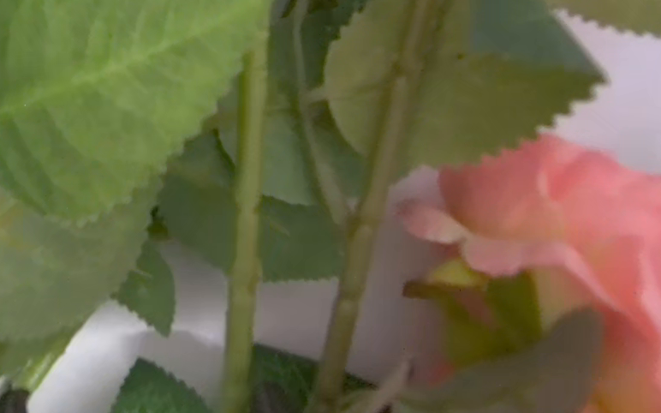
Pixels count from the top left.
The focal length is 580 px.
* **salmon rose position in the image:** (648, 368)
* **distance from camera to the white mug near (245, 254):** not in view
